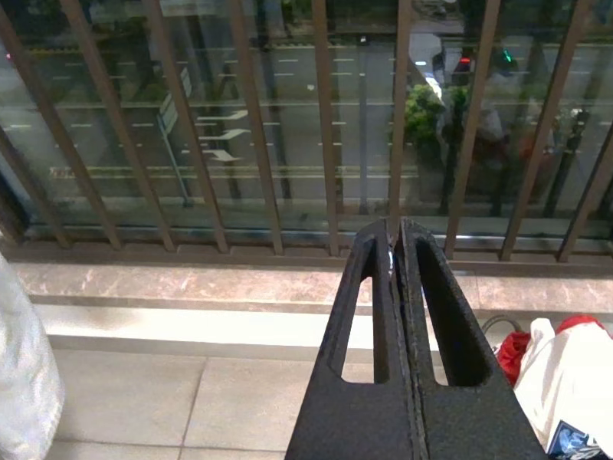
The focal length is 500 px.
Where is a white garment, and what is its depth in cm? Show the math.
Location: (577, 389)
Edge pixels: (573, 326), (585, 458)
Size in pixels = sqrt((585 - 573)^2 + (458 - 326)^2) = 133 px
Actual size: about 20.6 cm
Distance from the camera = focal length * actual size / size in pixels = 500 * 20.6 / 133 = 77.4 cm
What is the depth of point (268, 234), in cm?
114.2
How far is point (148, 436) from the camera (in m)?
1.223
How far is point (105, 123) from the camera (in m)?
0.934
